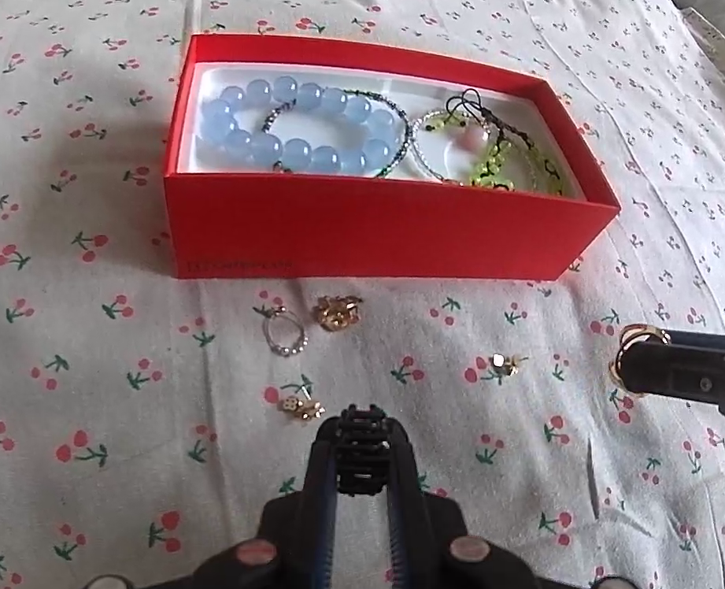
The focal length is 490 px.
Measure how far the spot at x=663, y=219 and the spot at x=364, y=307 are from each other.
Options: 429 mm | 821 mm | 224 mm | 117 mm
224 mm
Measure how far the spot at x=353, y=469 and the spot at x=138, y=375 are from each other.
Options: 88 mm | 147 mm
88 mm
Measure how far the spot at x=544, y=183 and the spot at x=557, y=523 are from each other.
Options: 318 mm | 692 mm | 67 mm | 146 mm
146 mm
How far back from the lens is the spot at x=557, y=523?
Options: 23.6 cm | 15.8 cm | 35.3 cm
15.8 cm
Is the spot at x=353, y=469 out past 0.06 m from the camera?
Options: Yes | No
Yes
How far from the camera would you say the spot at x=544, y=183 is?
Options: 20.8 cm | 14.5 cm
20.8 cm
